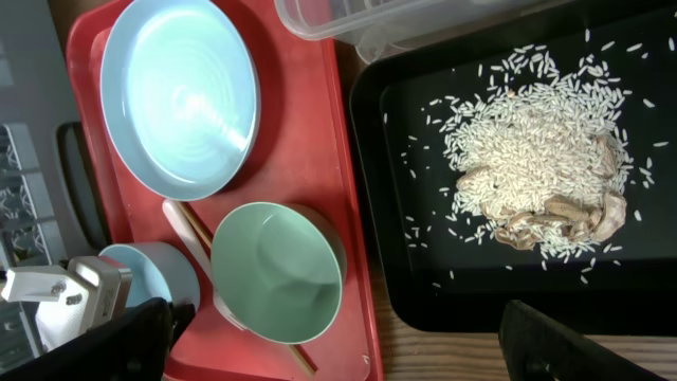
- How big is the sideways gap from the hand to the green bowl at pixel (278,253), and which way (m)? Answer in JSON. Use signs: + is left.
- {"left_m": 0.053}
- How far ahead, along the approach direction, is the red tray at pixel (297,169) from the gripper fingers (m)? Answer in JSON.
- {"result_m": 0.205}
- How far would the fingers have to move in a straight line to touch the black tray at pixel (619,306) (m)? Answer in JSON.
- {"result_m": 0.222}
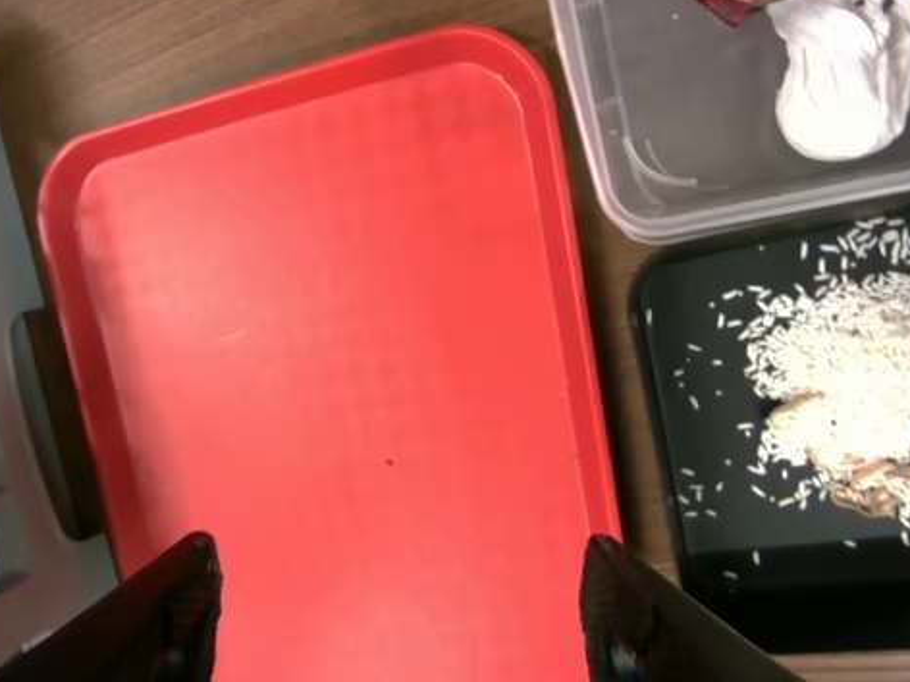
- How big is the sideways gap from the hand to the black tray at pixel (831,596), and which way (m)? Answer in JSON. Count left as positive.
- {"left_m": -0.204}
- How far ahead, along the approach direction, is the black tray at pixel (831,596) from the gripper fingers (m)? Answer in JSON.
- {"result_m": 0.145}
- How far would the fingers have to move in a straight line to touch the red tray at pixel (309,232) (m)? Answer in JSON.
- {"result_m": 0.266}
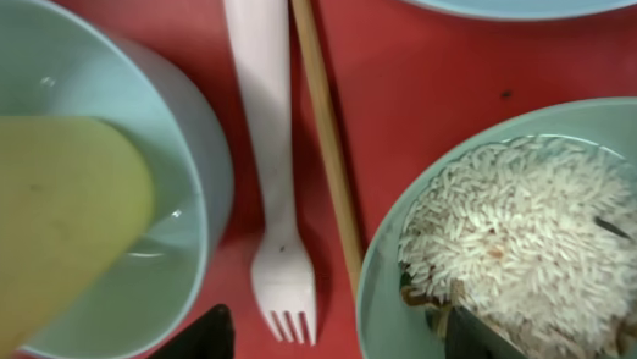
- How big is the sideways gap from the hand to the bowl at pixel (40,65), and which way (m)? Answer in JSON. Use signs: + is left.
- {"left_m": 0.108}
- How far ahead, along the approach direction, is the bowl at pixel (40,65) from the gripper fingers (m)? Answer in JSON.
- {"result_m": 0.073}
